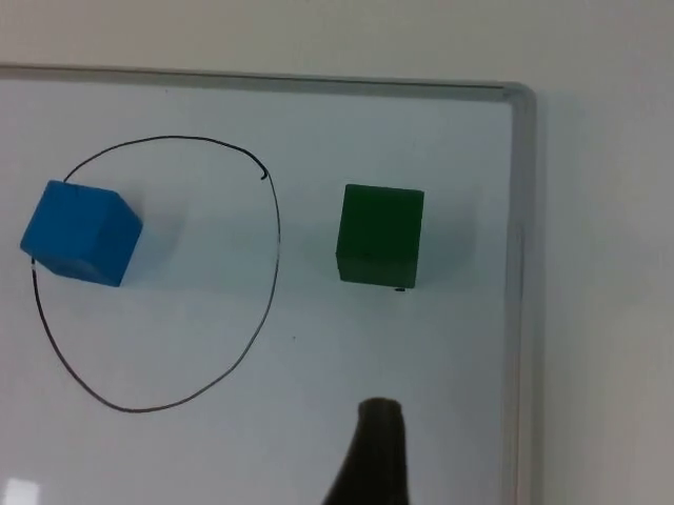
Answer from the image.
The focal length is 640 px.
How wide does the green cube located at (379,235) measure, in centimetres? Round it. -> 5 centimetres
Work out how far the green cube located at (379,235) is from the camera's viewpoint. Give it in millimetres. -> 384 millimetres
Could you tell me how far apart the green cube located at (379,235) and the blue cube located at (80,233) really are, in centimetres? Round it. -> 19 centimetres
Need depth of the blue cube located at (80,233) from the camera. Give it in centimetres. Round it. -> 40 centimetres
